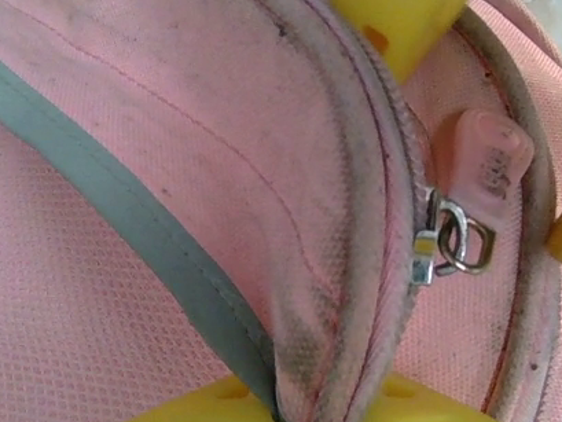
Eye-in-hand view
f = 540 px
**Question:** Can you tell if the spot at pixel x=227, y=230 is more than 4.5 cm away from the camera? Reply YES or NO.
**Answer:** YES

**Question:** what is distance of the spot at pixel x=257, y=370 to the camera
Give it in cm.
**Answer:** 8 cm.

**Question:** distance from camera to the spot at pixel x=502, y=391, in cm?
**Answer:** Roughly 9 cm.

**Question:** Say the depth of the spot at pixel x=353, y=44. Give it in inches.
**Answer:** Somewhere near 3 in.

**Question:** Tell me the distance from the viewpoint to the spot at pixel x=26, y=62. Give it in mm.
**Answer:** 125 mm from the camera.

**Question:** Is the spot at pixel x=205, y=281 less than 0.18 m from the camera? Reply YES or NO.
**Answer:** YES

